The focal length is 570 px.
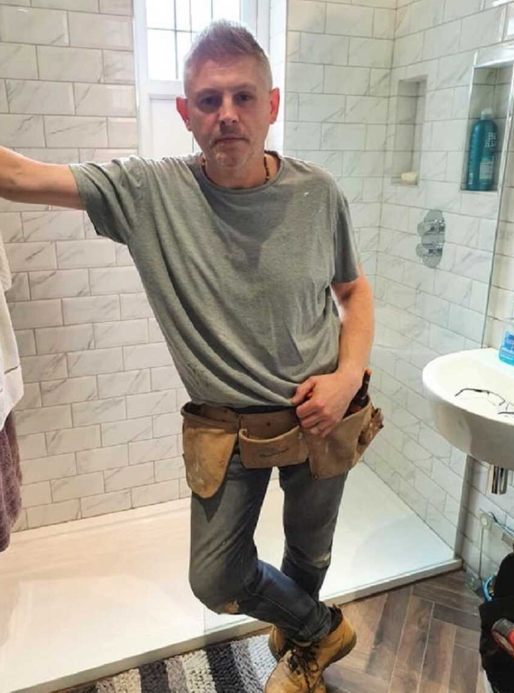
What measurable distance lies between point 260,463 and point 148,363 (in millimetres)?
1072

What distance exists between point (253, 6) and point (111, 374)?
1462mm

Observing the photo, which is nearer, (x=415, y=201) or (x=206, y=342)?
(x=206, y=342)

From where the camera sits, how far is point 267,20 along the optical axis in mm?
2120

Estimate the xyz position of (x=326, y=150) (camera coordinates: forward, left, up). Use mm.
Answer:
(2169, -265, 746)

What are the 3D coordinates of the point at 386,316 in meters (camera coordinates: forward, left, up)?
(2.33, -0.53, 0.12)

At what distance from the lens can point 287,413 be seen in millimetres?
1221

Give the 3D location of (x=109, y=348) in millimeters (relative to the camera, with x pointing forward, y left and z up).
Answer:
(2115, 547, -9)

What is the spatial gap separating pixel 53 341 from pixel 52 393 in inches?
7.9

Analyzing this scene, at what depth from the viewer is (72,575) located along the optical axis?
1972mm

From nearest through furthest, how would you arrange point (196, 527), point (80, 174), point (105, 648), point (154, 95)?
point (80, 174) → point (196, 527) → point (105, 648) → point (154, 95)

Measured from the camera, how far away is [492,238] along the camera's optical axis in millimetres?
1796

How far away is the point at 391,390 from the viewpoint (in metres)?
2.36

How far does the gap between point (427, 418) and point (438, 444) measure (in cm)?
11

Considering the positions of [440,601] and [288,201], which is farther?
[440,601]

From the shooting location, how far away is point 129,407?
7.23 ft

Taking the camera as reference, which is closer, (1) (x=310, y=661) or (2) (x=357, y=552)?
(1) (x=310, y=661)

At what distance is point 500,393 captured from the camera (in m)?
1.64

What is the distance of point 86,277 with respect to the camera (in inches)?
79.2

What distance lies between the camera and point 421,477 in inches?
88.6

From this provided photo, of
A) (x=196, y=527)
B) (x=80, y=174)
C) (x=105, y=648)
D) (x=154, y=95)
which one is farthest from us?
(x=154, y=95)

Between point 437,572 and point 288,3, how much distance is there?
2.05 metres

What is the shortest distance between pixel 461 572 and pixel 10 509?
4.97ft
